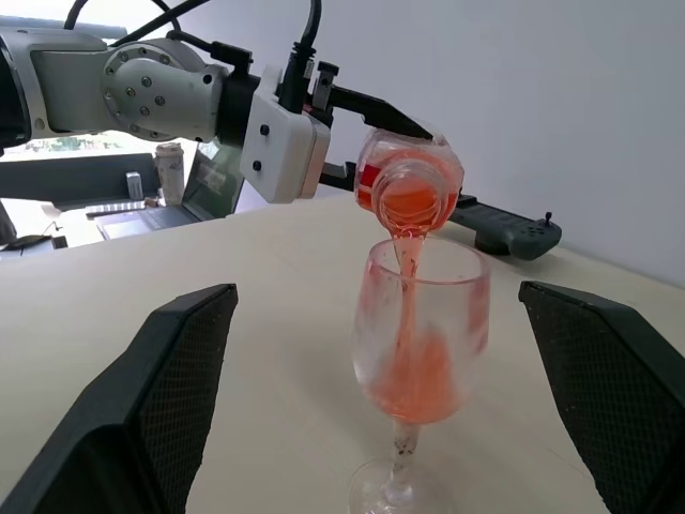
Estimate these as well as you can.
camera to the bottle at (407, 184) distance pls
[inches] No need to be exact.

9 inches

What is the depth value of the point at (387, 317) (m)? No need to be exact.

0.19 meters

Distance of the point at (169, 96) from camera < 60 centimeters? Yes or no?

yes

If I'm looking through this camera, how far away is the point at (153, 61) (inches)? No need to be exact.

10 inches

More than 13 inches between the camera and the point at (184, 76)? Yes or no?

no

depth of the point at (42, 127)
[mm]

243 millimeters

